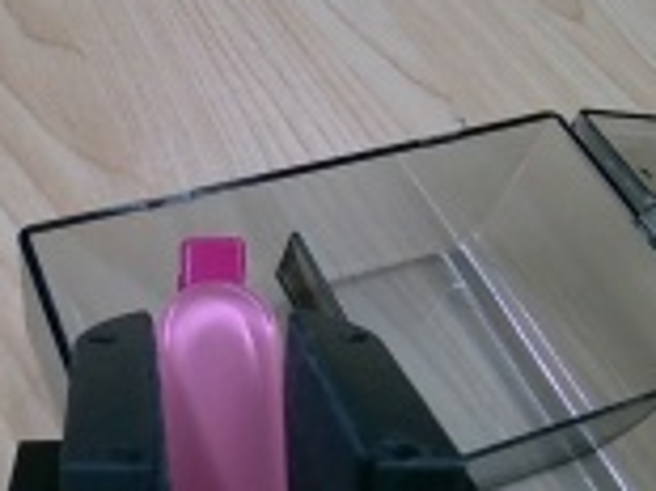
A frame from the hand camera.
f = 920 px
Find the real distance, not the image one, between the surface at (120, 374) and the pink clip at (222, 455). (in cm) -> 1.4
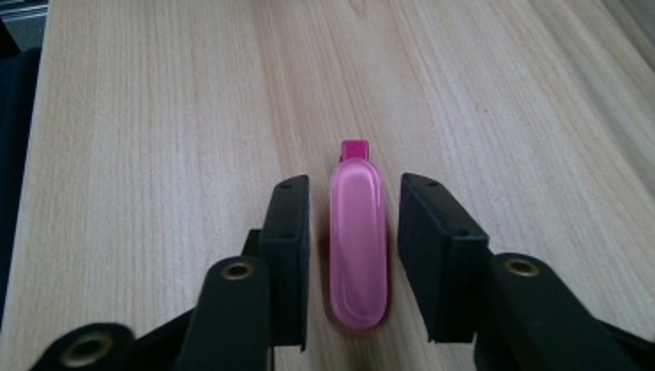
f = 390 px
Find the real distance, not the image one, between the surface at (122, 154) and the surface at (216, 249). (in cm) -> 4.8
